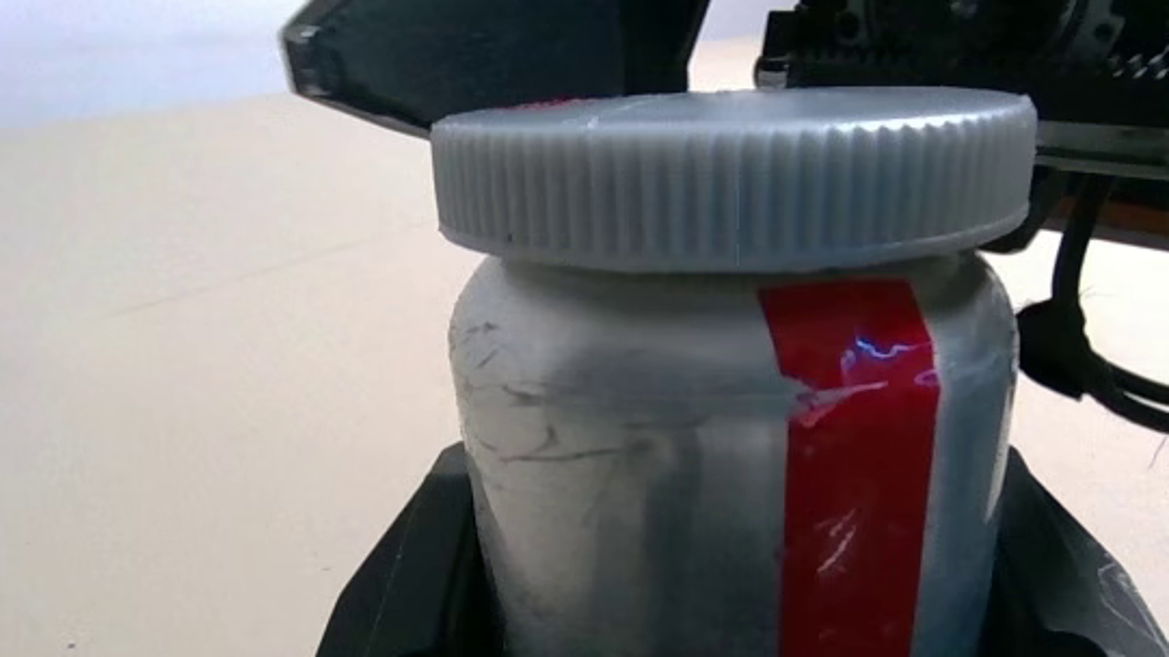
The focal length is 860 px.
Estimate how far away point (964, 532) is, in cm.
7.8
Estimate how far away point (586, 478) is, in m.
0.07
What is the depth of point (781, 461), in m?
0.07
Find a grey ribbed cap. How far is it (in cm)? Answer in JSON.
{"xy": [815, 178], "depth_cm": 6.4}
